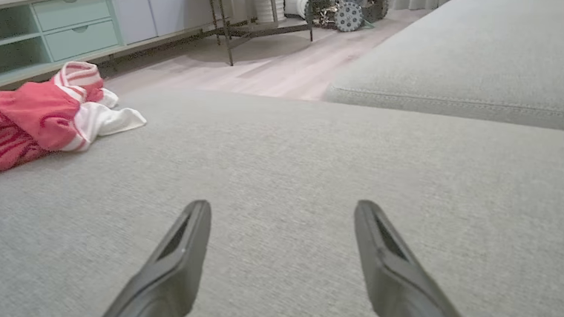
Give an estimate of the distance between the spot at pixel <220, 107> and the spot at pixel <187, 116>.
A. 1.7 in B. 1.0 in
A
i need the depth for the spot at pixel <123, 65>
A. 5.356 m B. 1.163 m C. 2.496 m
C
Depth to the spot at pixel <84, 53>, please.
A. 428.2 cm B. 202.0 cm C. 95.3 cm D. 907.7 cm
B
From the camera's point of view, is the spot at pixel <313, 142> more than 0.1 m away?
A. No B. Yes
B
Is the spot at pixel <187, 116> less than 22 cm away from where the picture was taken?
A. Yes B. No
B
